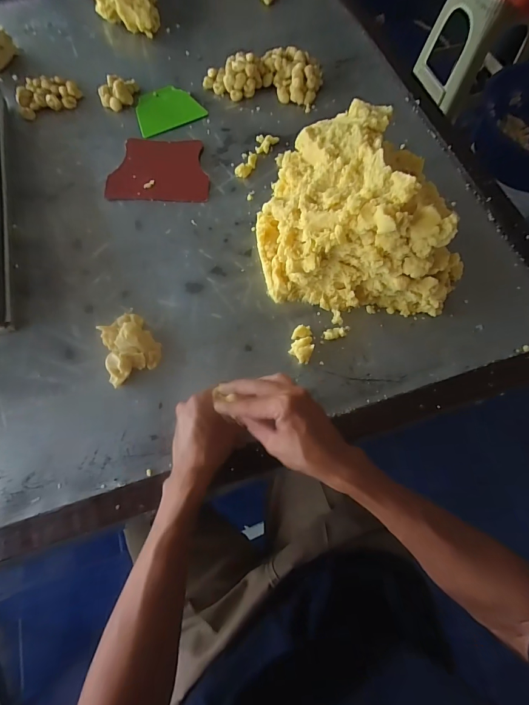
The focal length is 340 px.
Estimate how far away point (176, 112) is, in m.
0.651
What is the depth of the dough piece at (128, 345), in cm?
47.5
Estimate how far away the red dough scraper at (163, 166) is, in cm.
60.3
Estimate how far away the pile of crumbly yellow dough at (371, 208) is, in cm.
47.5
